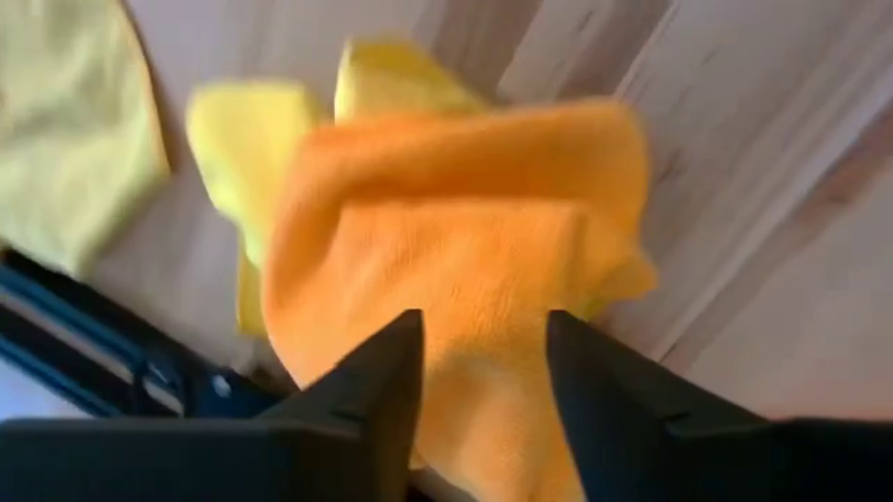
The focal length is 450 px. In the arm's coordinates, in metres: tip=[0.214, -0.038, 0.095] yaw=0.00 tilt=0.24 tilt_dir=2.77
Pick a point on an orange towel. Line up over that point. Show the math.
Orange towel: at (461, 265)
Spot straight below the gripper: (501, 302)
Offset right in the image ≈ -0.013 m
Offset up in the image ≈ 0.008 m
Image right, in the arm's axes = (cos(yaw), sin(yaw)) = (cos(0.00), sin(0.00)) = (1.000, 0.000)
Image up, in the arm's axes = (-sin(yaw), cos(yaw)) = (0.000, 1.000)
Move = offset right * image right + offset up * image up = -0.013 * (1.000, 0.000) + 0.008 * (0.000, 1.000) = (-0.013, 0.008) m
Goal = tip + move = (0.214, -0.038) + (-0.013, 0.008) = (0.201, -0.030) m
Length of the move = sqrt((-0.013)^2 + 0.008^2) = 0.015 m
Lined up to begin with (within 0.02 m)? 0.015 < 0.02, so yes
